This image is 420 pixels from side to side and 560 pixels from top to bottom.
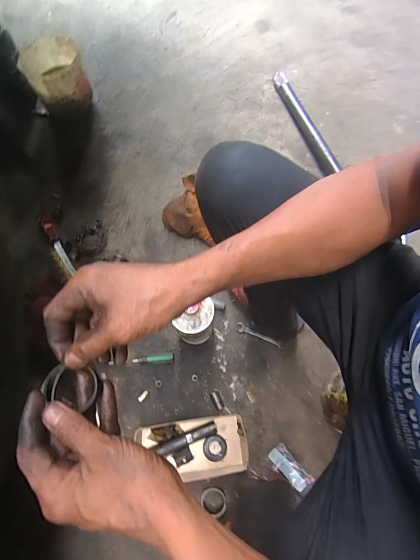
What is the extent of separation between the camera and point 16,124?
0.843 meters

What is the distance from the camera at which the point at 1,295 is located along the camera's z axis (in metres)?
0.576

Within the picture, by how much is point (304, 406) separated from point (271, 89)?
93.6 centimetres

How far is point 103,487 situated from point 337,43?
4.381 ft

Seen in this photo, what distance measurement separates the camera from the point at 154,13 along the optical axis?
42.77 inches

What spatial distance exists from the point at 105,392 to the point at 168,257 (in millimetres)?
571

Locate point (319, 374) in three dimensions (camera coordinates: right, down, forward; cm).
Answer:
(25.2, 21.7, 72.1)

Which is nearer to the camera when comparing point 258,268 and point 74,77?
point 258,268

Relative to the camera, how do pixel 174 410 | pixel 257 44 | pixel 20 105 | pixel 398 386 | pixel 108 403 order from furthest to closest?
pixel 257 44 > pixel 20 105 > pixel 174 410 > pixel 398 386 > pixel 108 403

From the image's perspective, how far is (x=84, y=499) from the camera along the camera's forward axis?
0.737 ft

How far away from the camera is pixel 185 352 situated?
0.741 metres

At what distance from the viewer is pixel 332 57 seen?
1.024 m

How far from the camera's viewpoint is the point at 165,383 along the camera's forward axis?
72.6 centimetres

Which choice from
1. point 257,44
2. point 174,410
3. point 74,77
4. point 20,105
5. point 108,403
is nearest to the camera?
point 108,403

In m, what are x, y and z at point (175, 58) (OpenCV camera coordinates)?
(-0.112, -0.727, 1.028)

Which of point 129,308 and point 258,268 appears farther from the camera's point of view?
point 258,268

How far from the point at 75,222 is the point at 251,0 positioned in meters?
1.017

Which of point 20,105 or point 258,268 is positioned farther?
point 20,105

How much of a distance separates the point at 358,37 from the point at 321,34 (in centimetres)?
12.3

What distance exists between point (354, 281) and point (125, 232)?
0.634 meters

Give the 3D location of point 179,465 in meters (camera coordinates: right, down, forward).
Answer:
(-0.065, 0.391, 0.661)

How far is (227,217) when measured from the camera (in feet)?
1.257

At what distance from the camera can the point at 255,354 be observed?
74.9cm
